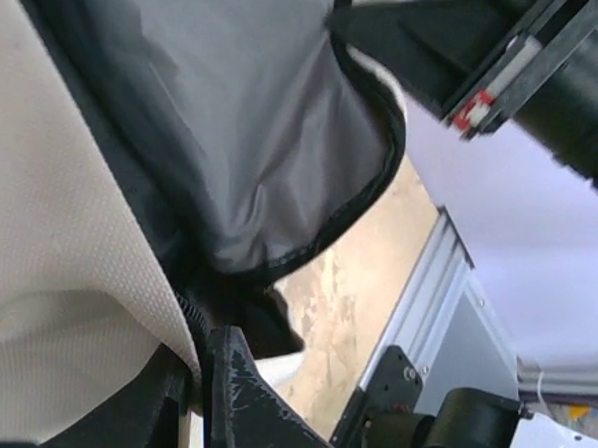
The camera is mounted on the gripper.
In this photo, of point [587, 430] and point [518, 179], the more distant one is point [587, 430].
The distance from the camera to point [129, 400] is 9.2 centimetres.
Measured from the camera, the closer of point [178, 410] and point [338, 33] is point [178, 410].
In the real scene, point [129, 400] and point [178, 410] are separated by 0.9 centimetres, point to point.
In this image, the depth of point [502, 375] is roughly 82.4 centimetres.
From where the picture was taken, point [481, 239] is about 77.2 centimetres away.
